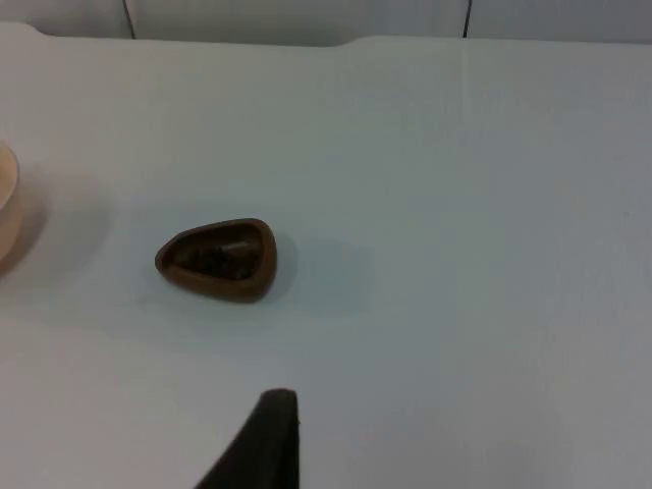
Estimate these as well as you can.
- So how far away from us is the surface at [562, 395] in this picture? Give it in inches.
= 16.6
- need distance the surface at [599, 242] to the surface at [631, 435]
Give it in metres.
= 0.169
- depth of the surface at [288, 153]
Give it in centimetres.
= 59.8
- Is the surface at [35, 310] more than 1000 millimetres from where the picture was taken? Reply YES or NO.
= NO
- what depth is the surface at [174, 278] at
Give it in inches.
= 18.8
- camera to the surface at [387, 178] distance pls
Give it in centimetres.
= 57.0
